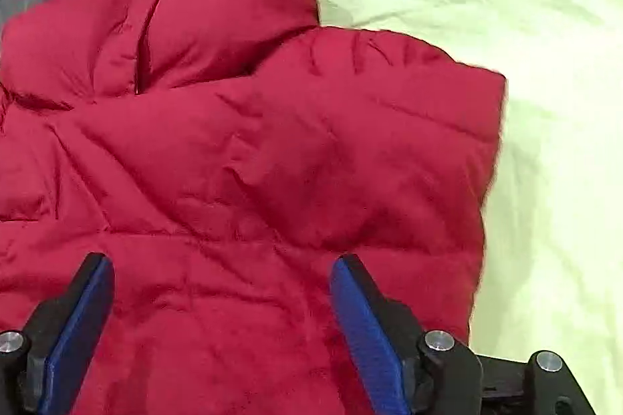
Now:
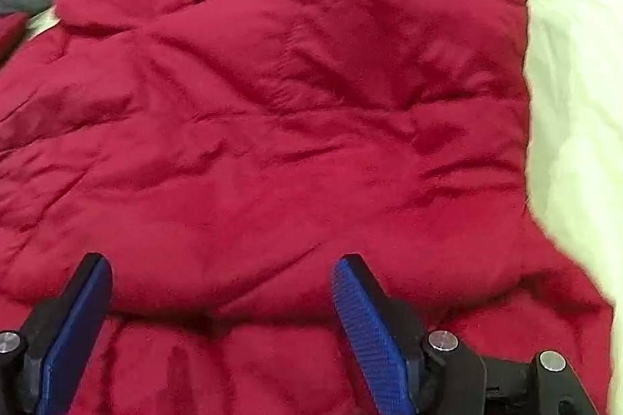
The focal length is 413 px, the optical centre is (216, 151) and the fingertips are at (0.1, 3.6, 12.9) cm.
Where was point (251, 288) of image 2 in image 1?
out of view
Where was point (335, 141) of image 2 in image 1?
[260, 279]
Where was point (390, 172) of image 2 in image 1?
[318, 323]
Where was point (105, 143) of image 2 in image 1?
[14, 243]
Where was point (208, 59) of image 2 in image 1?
[132, 168]
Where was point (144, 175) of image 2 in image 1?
[51, 285]
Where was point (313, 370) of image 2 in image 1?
out of view
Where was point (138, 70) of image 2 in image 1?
[58, 167]
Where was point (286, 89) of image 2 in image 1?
[211, 212]
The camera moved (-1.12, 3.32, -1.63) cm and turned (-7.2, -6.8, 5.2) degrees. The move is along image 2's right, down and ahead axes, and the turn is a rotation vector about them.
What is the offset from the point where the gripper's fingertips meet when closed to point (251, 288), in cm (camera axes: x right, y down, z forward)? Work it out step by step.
In image 1: out of view, so can't triangulate
Depth by eye ≈ 14.7 cm
Right of the camera ≈ 1.3 cm
Down from the camera ≈ 5.1 cm
Offset = (right, down, depth) − fingertips = (1.3, 5.1, 14.7) − (0.1, 3.6, 12.9) = (1.2, 1.5, 1.8) cm
Between the fingers? no
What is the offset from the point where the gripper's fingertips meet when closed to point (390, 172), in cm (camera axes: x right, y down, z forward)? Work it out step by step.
In image 1: (318, 323)
Lens distortion: too large to triangulate
Depth by eye ≈ 16.0 cm
Right of the camera ≈ 7.2 cm
Down from the camera ≈ 0.9 cm
Offset = (right, down, depth) − fingertips = (7.2, 0.9, 16.0) − (0.1, 3.6, 12.9) = (7.1, -2.7, 3.1) cm
Between the fingers? no
